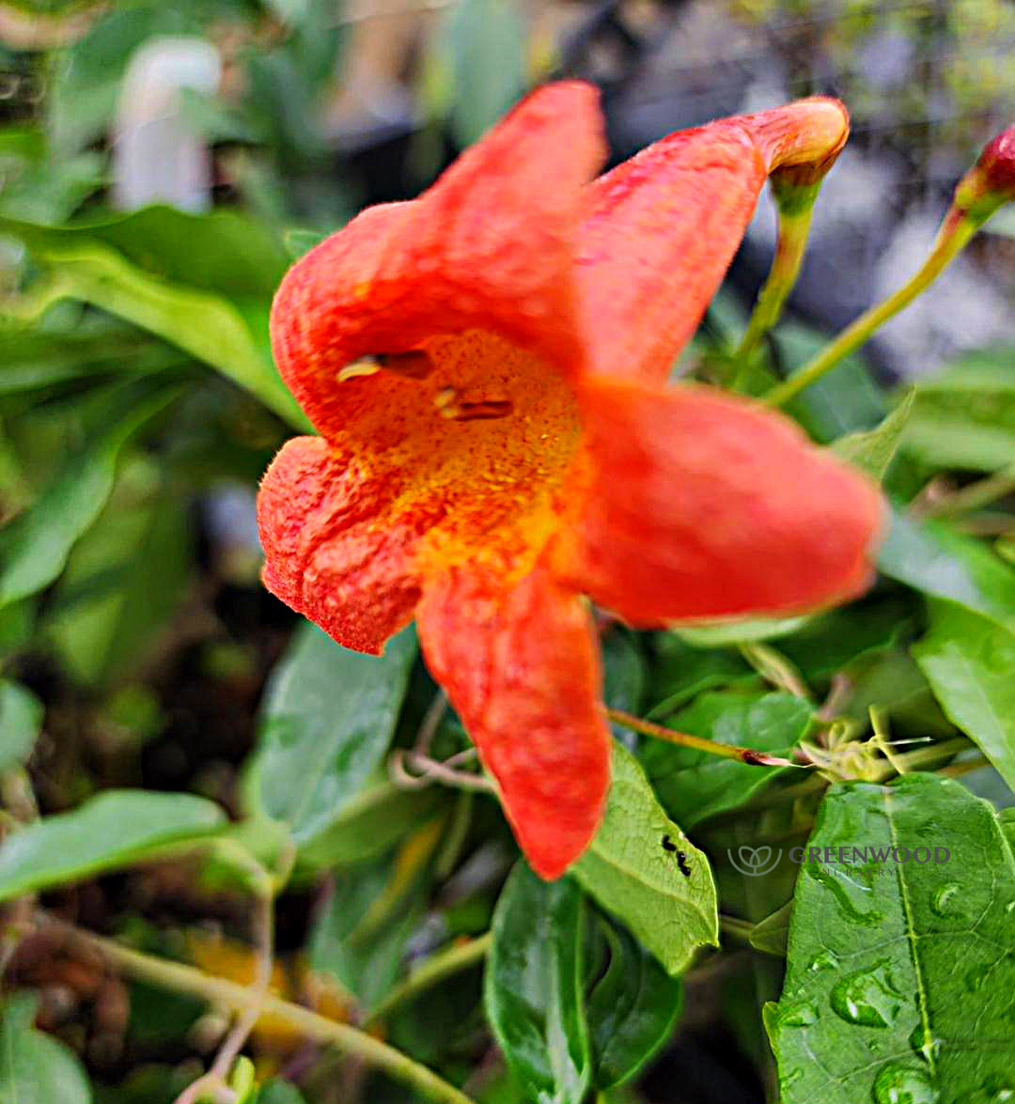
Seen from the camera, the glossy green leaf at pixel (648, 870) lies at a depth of 4.5 in.
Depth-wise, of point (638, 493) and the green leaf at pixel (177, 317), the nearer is point (638, 493).
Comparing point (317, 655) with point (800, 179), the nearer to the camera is point (800, 179).
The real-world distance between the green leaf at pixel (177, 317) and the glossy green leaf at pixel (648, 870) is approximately 3.0 in.
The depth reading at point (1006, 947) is 4.1 in.
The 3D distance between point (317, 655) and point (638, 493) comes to 2.8 in.
